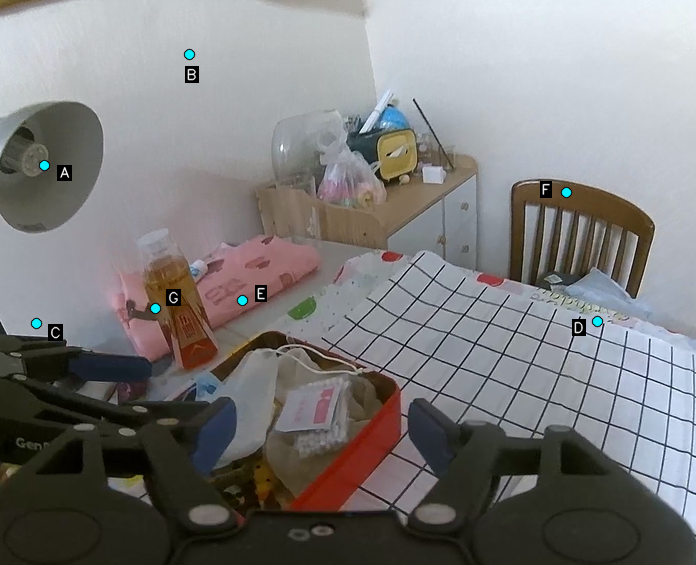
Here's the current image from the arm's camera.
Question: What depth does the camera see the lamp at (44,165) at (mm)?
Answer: It's roughly 298mm from the lens.

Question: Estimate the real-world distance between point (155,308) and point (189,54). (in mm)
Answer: The distance is about 588mm.

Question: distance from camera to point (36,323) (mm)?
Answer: Looks like 535mm.

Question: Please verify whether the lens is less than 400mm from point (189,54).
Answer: no

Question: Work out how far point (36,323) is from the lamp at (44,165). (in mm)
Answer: Around 403mm, point to point.

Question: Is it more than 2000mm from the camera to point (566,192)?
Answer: no

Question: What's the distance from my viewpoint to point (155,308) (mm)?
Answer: Approximately 451mm.

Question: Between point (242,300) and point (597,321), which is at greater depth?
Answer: Looks like point (242,300).

